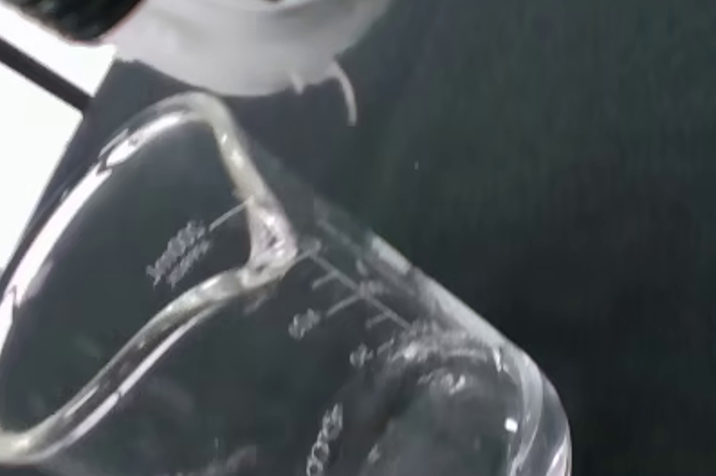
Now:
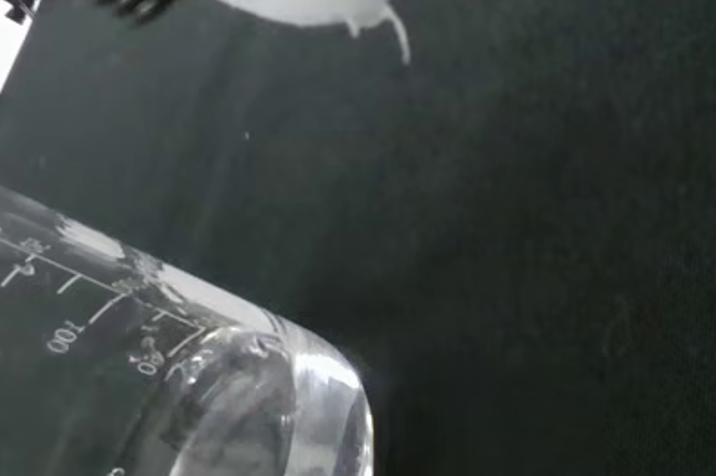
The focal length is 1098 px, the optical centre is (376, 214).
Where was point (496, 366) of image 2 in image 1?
[695, 405]
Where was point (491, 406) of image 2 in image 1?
[690, 437]
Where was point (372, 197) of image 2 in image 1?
[557, 241]
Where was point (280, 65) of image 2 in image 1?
[449, 106]
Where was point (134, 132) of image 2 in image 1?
[277, 139]
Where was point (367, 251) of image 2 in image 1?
[554, 288]
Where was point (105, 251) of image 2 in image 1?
[390, 264]
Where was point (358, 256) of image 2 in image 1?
[543, 291]
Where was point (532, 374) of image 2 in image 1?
out of view
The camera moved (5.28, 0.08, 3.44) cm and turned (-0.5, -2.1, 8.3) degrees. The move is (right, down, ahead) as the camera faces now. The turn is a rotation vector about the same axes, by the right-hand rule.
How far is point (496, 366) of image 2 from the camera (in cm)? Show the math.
In image 1: (695, 405)
Lens distortion: small
Corrected for the turn = (695, 405) rotated by (0.5, 2.1, -8.3) degrees = (762, 346)
Shift in x = 762 − 496 = 266 px
Pixels from centre = 762 − 376 = 386 px
Depth = (focal length × move right − pixels from centre × move ahead) ÷ shift = (1098 × 5.28 − 386 × 3.44) ÷ 266 = (5797.44 − 1327.84) ÷ 266 = 4469.6 ÷ 266 = 16.8 cm
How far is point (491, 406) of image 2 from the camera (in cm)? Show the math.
In image 1: (690, 437)
Lens distortion: small
Corrected for the turn = (690, 437) rotated by (0.5, 2.1, -8.3) degrees = (762, 379)
Shift in x = 762 − 491 = 271 px
Pixels from centre = 762 − 376 = 386 px
Depth = (focal length × move right − pixels from centre × move ahead) ÷ shift = (1098 × 5.28 − 386 × 3.44) ÷ 271 = (5797.44 − 1327.84) ÷ 271 = 4469.6 ÷ 271 = 16.5 cm
